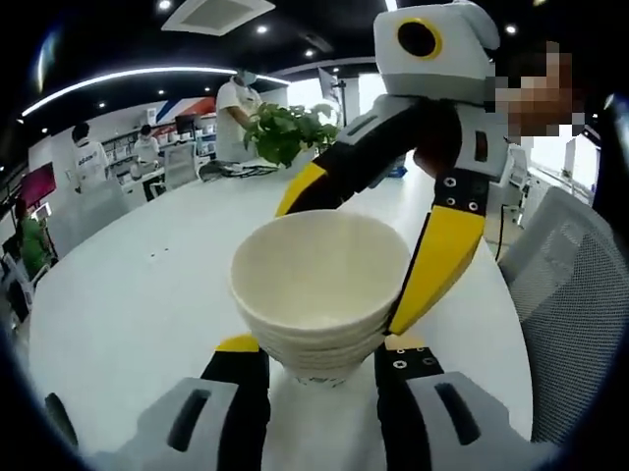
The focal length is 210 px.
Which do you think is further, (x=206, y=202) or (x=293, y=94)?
(x=293, y=94)

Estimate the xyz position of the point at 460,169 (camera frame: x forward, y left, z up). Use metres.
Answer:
(0.074, -0.063, 0.029)

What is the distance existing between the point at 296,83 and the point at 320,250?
6466 mm

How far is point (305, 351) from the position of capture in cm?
6.7

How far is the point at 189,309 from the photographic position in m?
0.22

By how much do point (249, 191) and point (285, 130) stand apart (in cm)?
23.3

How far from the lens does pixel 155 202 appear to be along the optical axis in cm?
70.1

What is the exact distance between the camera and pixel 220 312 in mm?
216

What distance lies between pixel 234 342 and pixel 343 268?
0.223 ft

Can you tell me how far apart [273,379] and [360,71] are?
629.0cm

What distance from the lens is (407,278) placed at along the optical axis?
67 millimetres

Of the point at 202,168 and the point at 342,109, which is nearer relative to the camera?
the point at 202,168

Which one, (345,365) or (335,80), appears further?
(335,80)

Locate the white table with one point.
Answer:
(128, 294)

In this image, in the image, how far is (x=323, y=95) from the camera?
68.51 inches

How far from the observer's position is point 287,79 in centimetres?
485.1

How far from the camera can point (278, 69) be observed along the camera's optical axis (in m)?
4.29

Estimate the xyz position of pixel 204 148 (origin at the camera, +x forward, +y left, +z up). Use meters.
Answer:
(4.350, 2.864, 2.163)
